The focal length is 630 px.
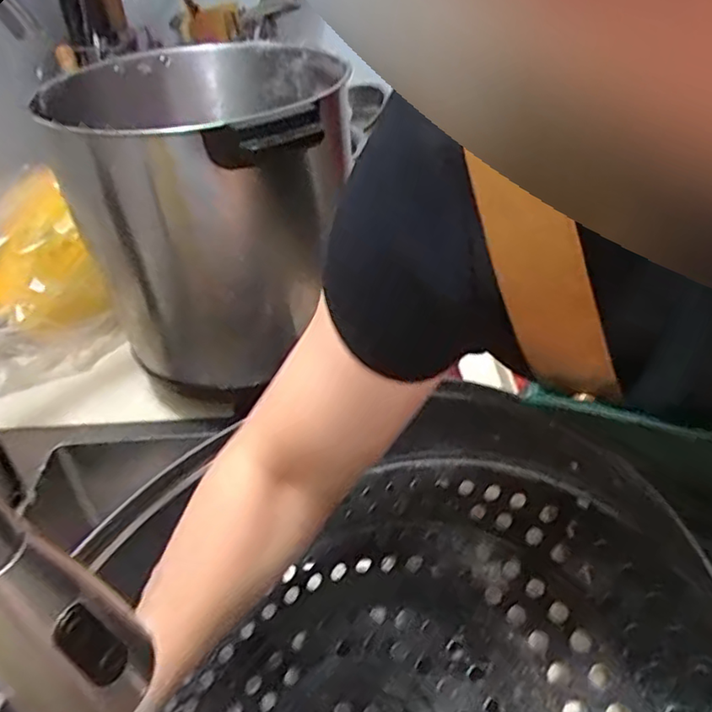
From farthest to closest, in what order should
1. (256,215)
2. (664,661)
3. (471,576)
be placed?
1. (256,215)
2. (471,576)
3. (664,661)

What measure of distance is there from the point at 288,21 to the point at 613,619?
1006mm

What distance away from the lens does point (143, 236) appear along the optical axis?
20.03 inches

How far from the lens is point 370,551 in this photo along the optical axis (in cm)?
51.9

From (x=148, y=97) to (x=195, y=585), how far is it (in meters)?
0.426

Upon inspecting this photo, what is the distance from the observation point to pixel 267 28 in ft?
3.594

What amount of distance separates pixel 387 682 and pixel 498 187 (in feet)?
1.173

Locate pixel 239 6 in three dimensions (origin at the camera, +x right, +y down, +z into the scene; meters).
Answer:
(-0.195, -0.583, 1.048)

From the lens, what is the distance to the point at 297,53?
0.595m

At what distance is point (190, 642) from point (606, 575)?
0.267m

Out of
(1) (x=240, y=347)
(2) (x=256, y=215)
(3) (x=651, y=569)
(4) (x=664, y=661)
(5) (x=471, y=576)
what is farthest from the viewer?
(1) (x=240, y=347)

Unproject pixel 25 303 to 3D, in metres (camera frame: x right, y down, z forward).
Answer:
(-0.329, -0.053, 0.626)

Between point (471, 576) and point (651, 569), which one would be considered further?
point (471, 576)

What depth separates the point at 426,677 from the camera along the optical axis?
41.9cm

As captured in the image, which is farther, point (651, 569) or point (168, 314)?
point (168, 314)

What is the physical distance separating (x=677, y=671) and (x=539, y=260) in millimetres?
275

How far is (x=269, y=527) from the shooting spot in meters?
0.389

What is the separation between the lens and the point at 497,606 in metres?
0.430

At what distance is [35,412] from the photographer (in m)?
0.655

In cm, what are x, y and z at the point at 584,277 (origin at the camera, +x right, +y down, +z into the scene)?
(7.8, -2.7, 21.4)

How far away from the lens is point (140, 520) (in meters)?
0.546

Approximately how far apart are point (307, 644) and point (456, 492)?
0.166 meters
